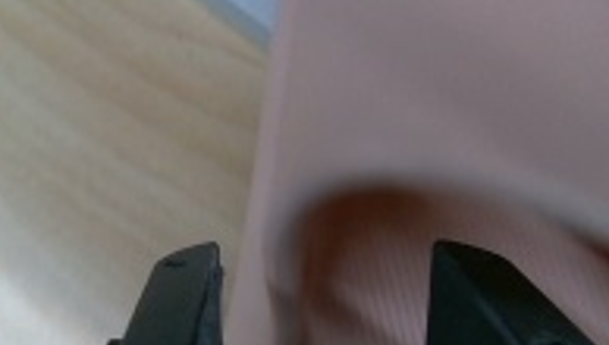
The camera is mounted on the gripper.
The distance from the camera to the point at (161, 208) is 6.7in.
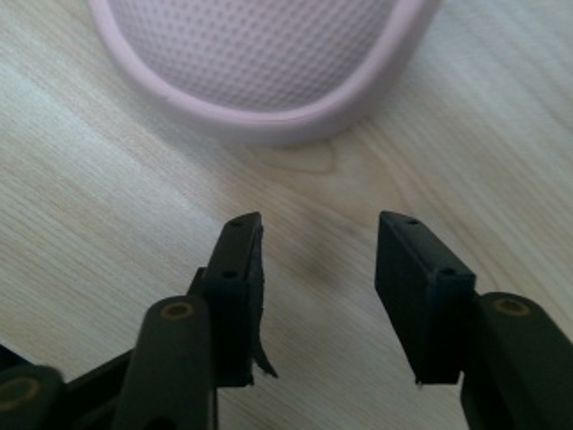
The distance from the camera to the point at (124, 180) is 4.7in.
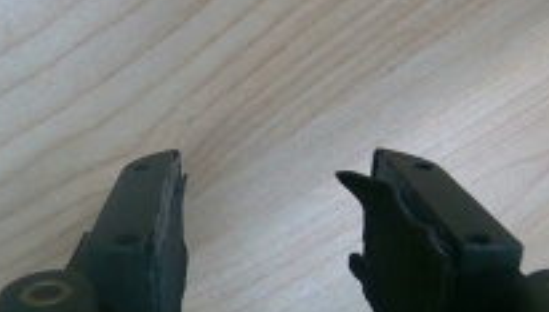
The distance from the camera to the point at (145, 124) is 6.1in.
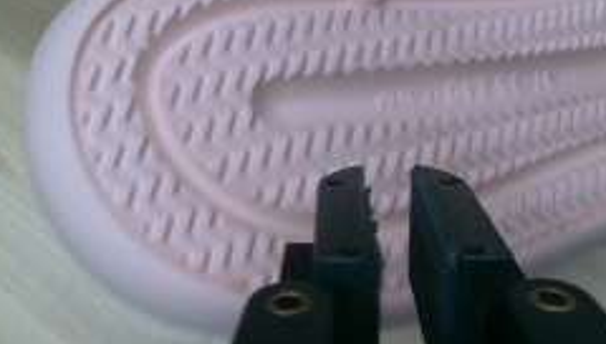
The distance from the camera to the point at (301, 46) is 5.0in.
